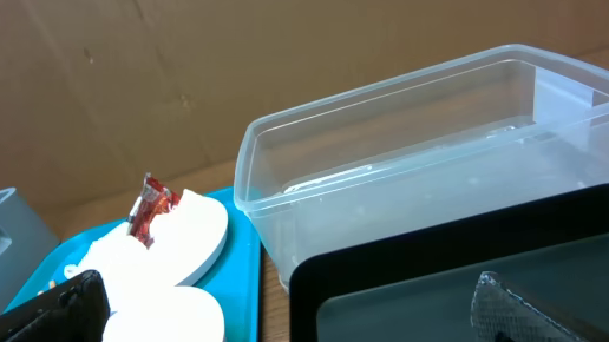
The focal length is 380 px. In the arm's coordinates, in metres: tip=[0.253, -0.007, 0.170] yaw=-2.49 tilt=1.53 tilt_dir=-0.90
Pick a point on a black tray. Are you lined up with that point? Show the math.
Black tray: at (576, 243)
Where the gripper would land, going straight down: below the picture
Offset right in the picture ≈ 0.174 m
Offset up in the picture ≈ 0.163 m
Picture right, in the arm's axes = (cos(yaw), sin(yaw)) = (cos(-2.49), sin(-2.49)) = (-0.795, -0.606)
Picture up, in the arm's axes = (-sin(yaw), cos(yaw)) = (0.606, -0.795)
Move = offset right × picture right + offset up × picture up = 0.174 × (-0.795, -0.606) + 0.163 × (0.606, -0.795) = (-0.040, -0.235) m
New position = tip + move = (0.253, -0.007) + (-0.040, -0.235) = (0.213, -0.242) m
Distance to move = √((-0.040)² + (-0.235)²) = 0.238 m
Lined up (within 0.02 m)? 0.238 ≥ 0.02, so no
